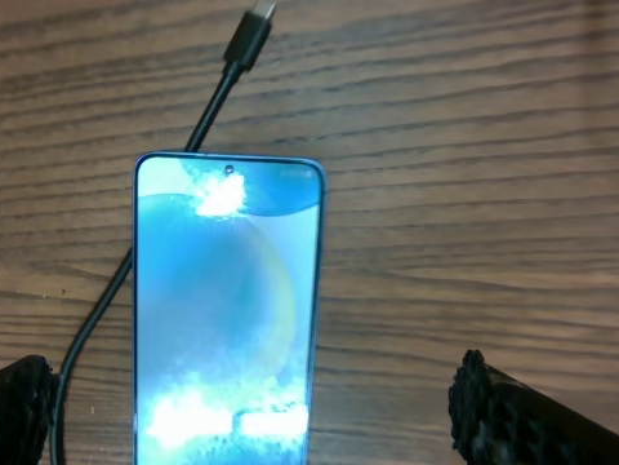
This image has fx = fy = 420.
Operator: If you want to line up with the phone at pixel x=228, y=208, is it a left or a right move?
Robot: left
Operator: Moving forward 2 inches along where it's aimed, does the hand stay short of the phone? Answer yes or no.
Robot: yes
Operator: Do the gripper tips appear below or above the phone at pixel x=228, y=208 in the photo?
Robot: below
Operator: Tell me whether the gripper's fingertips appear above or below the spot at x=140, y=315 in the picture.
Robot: below
